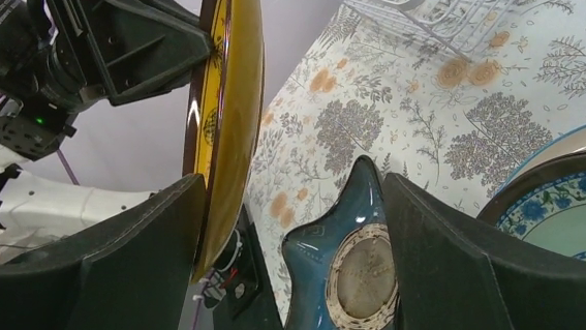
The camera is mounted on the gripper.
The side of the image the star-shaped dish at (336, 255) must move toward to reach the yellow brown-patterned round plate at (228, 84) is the left.
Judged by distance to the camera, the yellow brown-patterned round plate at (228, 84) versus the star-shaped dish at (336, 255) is closer.
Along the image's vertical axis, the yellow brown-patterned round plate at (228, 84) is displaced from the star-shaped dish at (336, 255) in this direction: up.
